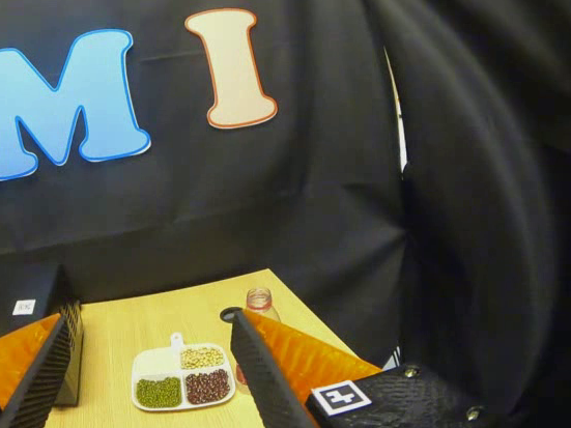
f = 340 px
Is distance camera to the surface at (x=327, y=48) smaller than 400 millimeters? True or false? false
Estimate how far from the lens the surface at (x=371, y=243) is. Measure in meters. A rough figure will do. Around 0.89 meters.
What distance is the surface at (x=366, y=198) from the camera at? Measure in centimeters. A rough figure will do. The camera is 86 centimeters from the surface at (x=366, y=198).
